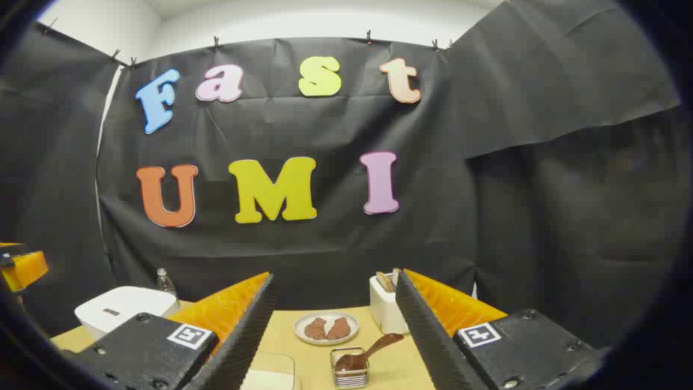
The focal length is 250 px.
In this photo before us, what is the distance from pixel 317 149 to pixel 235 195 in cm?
41.0

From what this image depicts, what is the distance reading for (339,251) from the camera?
1009 mm

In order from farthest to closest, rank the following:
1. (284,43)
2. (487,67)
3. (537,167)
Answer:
(284,43)
(487,67)
(537,167)

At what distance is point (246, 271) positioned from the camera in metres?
0.938

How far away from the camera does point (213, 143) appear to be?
898mm

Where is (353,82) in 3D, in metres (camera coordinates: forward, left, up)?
(1.036, -0.042, 0.603)

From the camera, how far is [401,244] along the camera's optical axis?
40.95 inches

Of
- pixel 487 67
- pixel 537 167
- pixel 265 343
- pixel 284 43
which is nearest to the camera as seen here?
pixel 265 343

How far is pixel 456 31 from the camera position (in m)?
1.216

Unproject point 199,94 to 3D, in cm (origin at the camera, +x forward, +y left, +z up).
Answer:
(86.9, 67.3, 52.1)

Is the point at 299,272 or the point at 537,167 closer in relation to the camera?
the point at 537,167

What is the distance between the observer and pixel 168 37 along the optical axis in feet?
3.387

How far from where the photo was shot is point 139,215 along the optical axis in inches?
29.88

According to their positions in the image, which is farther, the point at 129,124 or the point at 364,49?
the point at 364,49

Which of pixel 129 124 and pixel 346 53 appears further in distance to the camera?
pixel 346 53

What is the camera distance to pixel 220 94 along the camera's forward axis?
0.900 metres

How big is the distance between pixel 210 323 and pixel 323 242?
93.8 cm

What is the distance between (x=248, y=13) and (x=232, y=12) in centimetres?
15.6

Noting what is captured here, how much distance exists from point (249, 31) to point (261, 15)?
241 mm

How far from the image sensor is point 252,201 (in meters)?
0.947

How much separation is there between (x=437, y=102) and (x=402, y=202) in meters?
0.613

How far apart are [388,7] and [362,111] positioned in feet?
3.841

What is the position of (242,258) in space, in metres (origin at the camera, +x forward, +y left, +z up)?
(0.937, 0.442, -0.315)
